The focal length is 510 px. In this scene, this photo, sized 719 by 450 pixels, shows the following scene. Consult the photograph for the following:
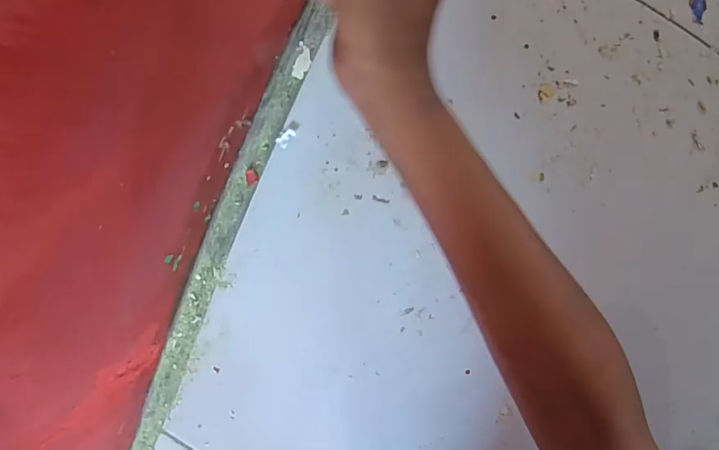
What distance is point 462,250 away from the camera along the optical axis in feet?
0.84

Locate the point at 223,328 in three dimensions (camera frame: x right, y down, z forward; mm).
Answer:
(-131, 99, 470)

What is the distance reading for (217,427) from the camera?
18.77 inches

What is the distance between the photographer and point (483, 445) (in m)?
0.42

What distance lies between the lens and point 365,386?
0.44m

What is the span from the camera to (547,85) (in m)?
0.40

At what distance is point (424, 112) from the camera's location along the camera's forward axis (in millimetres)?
235

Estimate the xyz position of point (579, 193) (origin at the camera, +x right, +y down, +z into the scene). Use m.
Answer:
(0.184, -0.031, 0.394)

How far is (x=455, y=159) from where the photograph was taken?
23.9 centimetres

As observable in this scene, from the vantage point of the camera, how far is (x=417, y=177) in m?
0.25

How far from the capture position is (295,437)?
18.18 inches

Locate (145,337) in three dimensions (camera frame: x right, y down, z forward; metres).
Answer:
(-0.196, 0.100, 0.427)
